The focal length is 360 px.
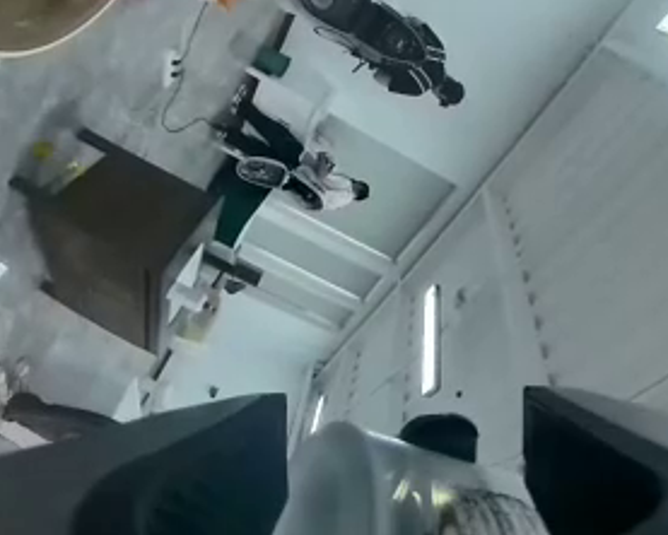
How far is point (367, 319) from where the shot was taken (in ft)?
19.451

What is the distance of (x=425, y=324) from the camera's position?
333.0 centimetres

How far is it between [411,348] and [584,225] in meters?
2.452

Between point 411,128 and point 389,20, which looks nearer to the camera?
point 389,20

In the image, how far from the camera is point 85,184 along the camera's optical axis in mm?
1384

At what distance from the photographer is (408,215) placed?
14.694 feet

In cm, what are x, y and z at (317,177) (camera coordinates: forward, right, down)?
(301.5, -15.4, -75.6)

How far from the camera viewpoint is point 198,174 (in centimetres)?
352.1

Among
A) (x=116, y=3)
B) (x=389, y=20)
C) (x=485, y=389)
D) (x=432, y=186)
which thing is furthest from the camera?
(x=432, y=186)

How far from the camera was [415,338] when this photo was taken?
13.621 ft

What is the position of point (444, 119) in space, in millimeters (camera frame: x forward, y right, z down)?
(3464, 1136, -1552)

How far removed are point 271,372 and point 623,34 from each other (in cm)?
701.4

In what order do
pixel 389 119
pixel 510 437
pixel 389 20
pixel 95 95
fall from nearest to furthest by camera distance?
pixel 95 95 < pixel 389 20 < pixel 510 437 < pixel 389 119

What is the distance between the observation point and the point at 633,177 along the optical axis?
1924 mm

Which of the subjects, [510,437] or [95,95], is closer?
[95,95]

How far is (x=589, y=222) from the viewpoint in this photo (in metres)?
2.227

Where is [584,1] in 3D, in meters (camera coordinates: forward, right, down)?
(2.301, 2.261, -2.460)

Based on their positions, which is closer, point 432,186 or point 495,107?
point 495,107

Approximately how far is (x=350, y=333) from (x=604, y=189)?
4767mm

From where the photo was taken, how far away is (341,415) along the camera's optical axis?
5288 millimetres

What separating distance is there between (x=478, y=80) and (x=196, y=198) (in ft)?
9.717

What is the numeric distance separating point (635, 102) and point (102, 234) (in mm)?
3496

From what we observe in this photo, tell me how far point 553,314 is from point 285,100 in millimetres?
2958
